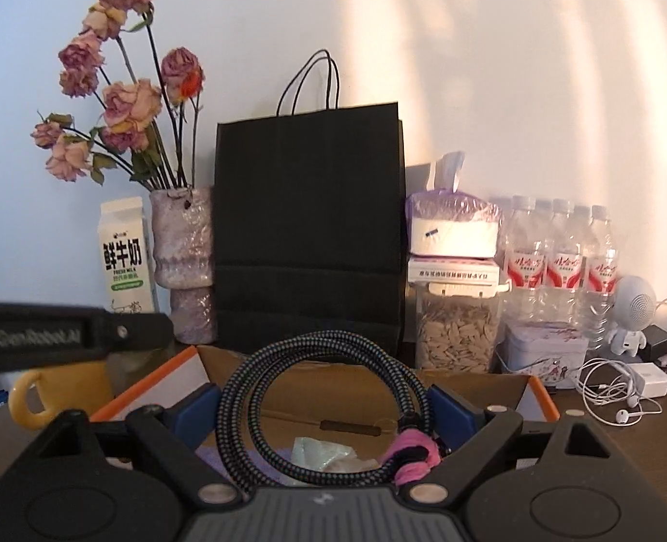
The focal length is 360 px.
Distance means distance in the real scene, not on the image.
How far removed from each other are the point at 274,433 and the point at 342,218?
254 mm

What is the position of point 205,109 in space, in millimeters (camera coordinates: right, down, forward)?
(-223, -292, 564)

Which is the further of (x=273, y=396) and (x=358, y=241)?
(x=358, y=241)

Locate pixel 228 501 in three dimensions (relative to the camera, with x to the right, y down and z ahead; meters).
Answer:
(-0.018, 0.039, 0.050)

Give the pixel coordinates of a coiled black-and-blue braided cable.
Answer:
[323,385]

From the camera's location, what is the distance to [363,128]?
1.309 ft

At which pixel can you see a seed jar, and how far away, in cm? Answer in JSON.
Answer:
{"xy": [459, 337], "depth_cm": 41.1}

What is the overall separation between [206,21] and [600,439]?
761mm

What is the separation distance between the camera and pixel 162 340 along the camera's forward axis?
0.397 ft

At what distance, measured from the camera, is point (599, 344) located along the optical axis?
43.2cm

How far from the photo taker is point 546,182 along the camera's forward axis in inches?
17.97

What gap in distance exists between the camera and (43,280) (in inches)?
31.18

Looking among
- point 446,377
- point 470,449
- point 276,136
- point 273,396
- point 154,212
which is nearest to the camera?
point 470,449

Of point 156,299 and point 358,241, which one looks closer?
point 358,241

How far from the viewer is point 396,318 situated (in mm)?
430

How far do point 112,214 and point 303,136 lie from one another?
308 millimetres

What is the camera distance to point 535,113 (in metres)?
0.44

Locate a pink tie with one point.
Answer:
[420,440]

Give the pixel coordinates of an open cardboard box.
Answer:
(304,371)

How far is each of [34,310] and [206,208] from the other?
1.441 feet

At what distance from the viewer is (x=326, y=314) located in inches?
17.98
